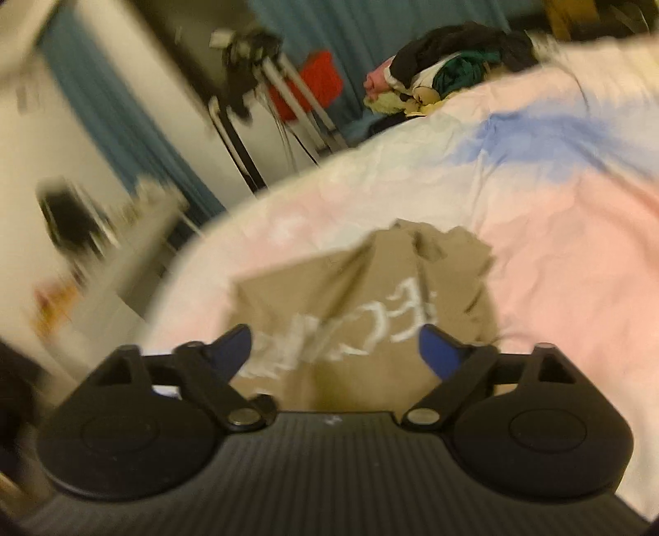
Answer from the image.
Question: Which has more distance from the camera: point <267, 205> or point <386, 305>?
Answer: Point <267, 205> is more distant.

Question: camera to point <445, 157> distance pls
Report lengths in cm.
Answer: Close to 37.5 centimeters.

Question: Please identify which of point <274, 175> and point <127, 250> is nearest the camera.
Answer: Point <127, 250> is in front.

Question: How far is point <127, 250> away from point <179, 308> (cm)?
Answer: Close to 102.3 centimeters.

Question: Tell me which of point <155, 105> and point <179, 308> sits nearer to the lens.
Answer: Point <179, 308>.

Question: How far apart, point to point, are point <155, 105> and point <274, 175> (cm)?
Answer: About 92.7 centimeters, straight-line.

